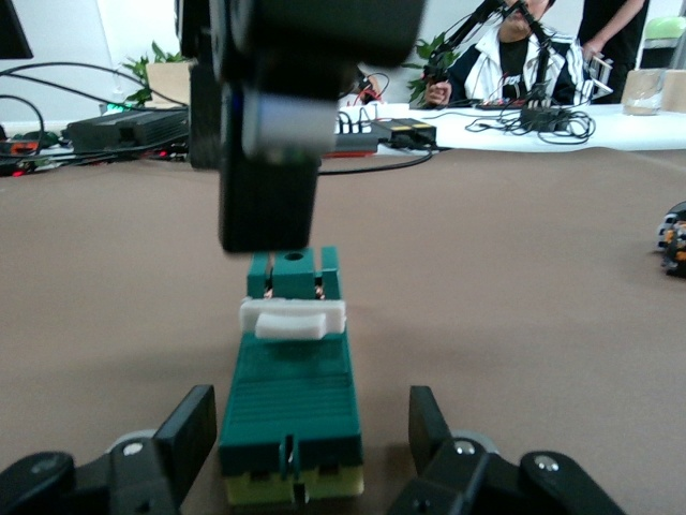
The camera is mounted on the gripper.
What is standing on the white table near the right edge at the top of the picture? A clear glass
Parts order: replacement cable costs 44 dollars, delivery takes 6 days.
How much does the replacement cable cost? 44 dollars
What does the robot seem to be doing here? Handling a green device on a table
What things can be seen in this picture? A green and white device, black gripper parts, a brown table, cables, black electronic boxes, plants, a glass and people in the background.
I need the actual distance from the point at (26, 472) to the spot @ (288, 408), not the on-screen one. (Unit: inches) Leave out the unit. 2.7
